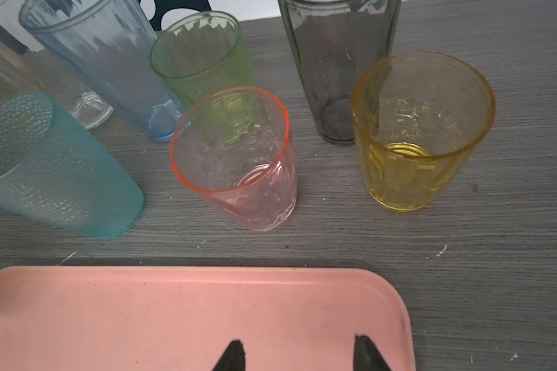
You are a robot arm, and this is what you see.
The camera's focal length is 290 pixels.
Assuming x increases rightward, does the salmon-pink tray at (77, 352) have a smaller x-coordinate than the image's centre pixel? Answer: Yes
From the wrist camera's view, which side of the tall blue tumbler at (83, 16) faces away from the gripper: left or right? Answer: Left
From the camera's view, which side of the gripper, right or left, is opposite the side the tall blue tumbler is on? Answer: Right
